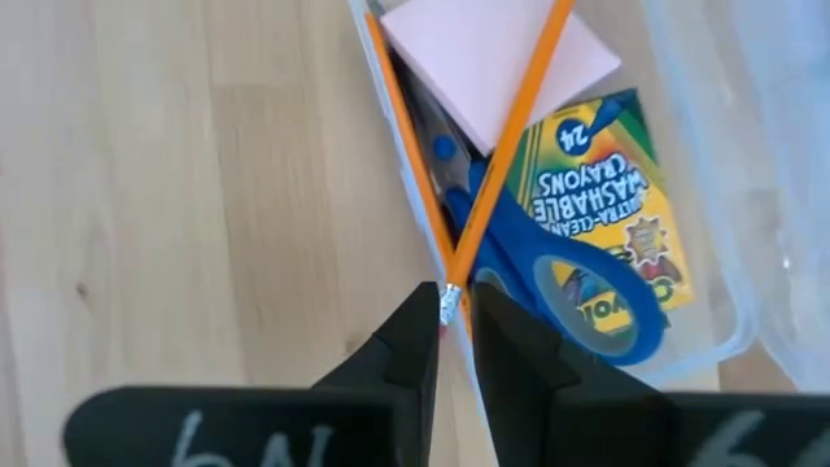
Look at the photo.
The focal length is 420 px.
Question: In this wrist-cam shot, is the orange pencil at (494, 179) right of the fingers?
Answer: Yep.

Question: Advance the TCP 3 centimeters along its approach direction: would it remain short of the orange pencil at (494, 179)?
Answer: Yep.

